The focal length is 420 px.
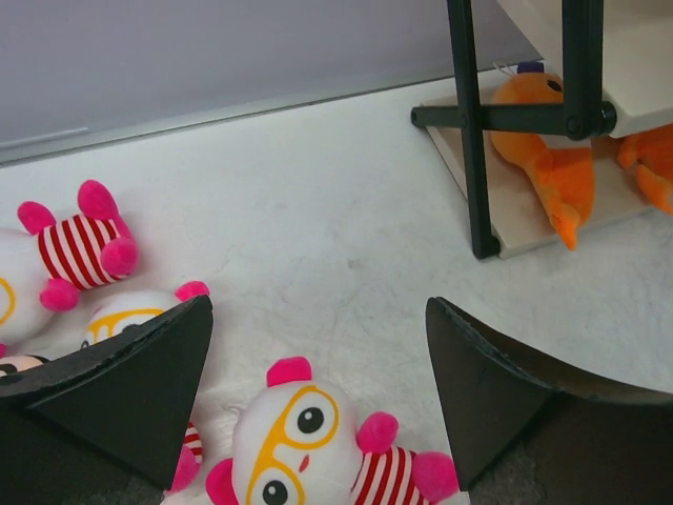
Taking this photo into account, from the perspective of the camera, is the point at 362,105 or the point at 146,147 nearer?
the point at 146,147

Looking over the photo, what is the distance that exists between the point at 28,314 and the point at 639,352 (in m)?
0.634

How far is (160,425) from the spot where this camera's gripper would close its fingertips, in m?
0.065

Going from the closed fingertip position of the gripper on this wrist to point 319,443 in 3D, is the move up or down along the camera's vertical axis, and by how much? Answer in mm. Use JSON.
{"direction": "down", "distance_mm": 129}

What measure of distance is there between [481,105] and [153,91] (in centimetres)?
41.9

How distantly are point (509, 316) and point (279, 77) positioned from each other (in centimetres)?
44.4

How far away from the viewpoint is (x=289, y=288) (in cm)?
47.0

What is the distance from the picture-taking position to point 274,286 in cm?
47.0

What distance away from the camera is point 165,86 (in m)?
0.548

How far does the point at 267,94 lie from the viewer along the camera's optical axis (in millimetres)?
604

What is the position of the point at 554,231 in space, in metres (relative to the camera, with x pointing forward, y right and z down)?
(0.485, 0.260, -0.030)

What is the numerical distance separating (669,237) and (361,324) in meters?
0.415

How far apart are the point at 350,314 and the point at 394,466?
6.54 inches

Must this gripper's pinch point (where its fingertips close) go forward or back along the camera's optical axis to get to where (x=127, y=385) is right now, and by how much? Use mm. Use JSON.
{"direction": "back", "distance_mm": 61}

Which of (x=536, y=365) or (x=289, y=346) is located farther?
(x=289, y=346)

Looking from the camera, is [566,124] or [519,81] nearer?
[566,124]

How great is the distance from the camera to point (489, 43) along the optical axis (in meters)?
0.629

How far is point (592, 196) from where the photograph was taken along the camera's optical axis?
0.461 meters

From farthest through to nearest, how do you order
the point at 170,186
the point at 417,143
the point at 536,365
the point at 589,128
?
the point at 417,143
the point at 170,186
the point at 589,128
the point at 536,365

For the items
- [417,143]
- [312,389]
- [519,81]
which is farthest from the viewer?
[417,143]

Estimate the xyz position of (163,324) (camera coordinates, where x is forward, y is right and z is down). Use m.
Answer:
(0.111, -0.046, 0.018)

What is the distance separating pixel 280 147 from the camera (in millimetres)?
560

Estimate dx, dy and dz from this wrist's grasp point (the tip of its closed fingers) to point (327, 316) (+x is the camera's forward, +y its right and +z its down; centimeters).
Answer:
(30.8, -0.2, 4.8)

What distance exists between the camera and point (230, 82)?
57.3 centimetres

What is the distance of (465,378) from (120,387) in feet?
0.264

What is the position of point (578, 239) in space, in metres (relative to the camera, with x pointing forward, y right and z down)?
(0.514, 0.307, -0.022)

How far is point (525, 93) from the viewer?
0.471m
